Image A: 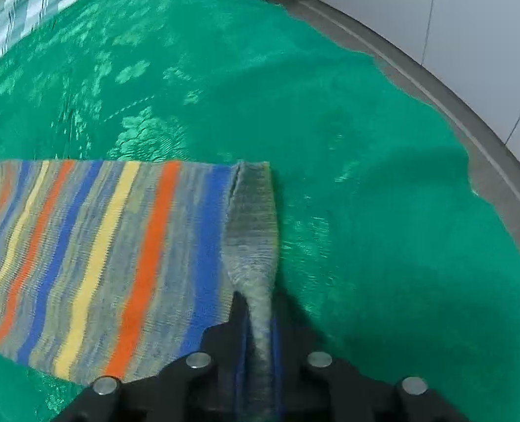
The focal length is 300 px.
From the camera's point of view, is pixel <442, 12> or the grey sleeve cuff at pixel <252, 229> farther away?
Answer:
pixel <442, 12>
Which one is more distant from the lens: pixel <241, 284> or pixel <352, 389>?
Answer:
pixel <241, 284>
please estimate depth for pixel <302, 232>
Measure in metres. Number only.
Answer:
0.130
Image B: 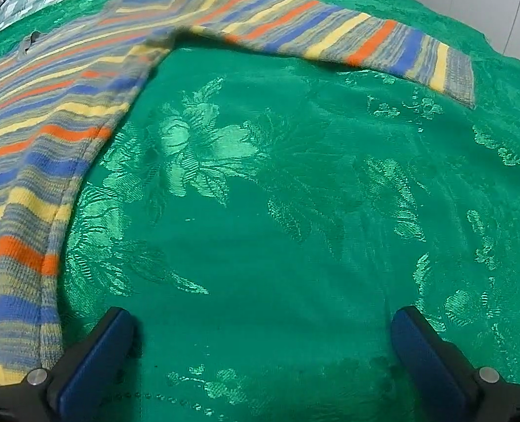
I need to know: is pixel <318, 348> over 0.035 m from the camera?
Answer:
Yes
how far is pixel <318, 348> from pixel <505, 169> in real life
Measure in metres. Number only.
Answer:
0.134
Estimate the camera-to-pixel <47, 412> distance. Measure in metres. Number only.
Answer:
0.045
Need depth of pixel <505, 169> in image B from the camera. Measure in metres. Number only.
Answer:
0.121
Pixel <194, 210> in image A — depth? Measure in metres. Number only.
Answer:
0.140
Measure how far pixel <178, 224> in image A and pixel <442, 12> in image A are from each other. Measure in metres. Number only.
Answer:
0.970
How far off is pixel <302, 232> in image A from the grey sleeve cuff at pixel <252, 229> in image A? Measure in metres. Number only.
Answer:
0.021
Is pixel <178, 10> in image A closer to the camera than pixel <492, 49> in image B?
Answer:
No
